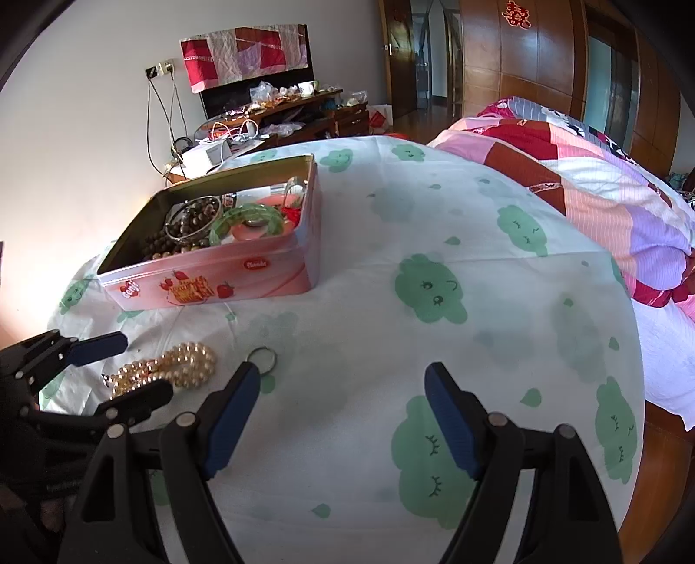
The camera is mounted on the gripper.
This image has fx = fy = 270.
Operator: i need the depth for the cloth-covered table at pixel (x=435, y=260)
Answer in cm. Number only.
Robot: 18
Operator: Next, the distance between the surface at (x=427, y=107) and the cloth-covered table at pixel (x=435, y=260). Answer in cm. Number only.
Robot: 447
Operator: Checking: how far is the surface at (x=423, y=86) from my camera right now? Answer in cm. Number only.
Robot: 298
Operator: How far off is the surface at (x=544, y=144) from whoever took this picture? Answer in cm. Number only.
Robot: 46
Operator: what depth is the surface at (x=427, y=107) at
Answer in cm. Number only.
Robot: 326
